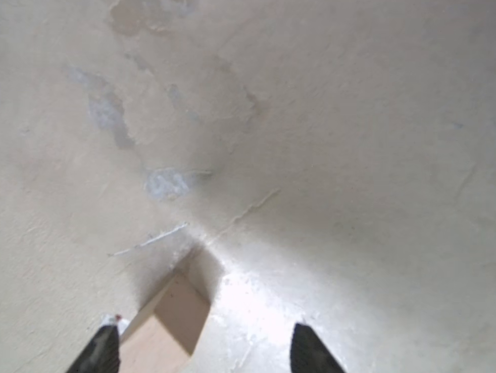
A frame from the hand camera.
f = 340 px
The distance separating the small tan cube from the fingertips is twenty-nine millimetres.
